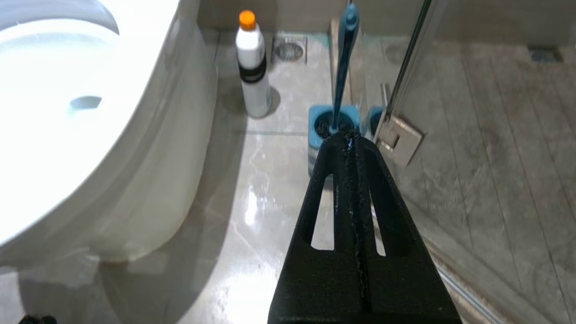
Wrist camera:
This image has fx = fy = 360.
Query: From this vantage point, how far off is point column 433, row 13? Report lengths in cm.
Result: 32.9
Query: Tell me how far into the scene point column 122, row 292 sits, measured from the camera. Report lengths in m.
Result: 0.679
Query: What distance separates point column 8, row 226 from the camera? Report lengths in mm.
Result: 338
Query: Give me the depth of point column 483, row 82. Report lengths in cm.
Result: 34.3
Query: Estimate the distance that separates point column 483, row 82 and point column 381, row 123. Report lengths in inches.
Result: 6.7
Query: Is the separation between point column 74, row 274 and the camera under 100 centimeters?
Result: yes
